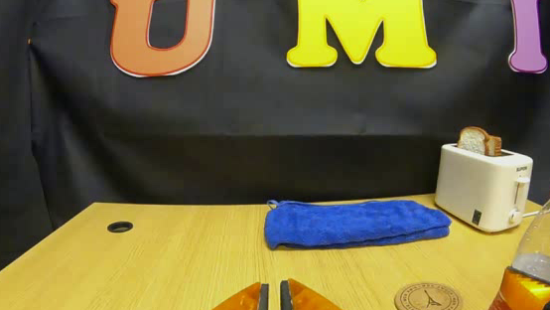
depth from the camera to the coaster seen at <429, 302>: 32.4 centimetres
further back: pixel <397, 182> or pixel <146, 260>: pixel <397, 182>
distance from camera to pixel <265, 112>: 67.0 centimetres
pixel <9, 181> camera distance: 59.2 centimetres
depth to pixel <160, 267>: 42.9 centimetres
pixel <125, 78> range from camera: 67.6 centimetres
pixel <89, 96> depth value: 67.3 centimetres
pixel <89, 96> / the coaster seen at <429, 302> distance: 82.3 centimetres
